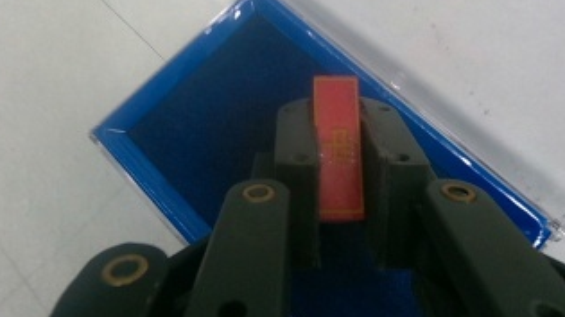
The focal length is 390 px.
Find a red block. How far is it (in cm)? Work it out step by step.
Position in the image: (334, 88)
Edges: (335, 77), (341, 220)
Apparent size = √((341 - 335)² + (220 - 77)²) = 143 px
Real size ≈ 3.4 cm
Distance from the camera = focal length · real size / apparent size = 390 · 3.4 / 143 = 9.3 cm
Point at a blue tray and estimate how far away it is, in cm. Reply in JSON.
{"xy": [183, 135], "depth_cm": 13.7}
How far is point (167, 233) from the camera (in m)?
0.141
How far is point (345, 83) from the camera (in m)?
0.096
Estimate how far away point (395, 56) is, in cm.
15.8
